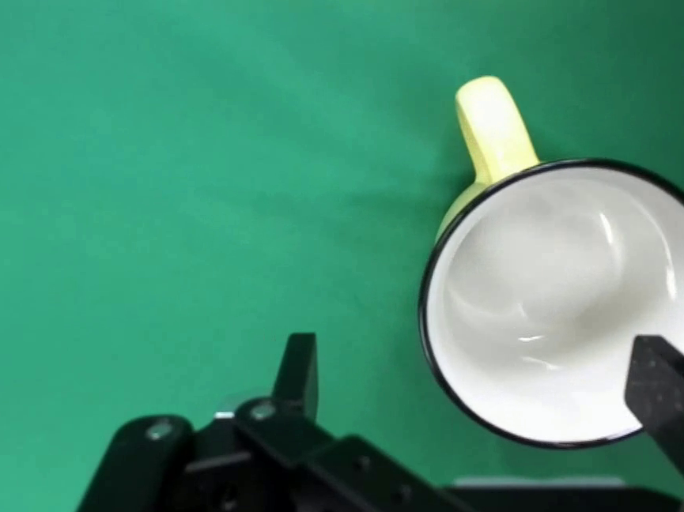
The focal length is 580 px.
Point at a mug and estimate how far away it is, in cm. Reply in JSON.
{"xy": [576, 261], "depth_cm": 24.0}
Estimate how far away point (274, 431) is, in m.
0.108
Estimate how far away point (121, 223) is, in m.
0.273
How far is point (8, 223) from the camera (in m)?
0.279
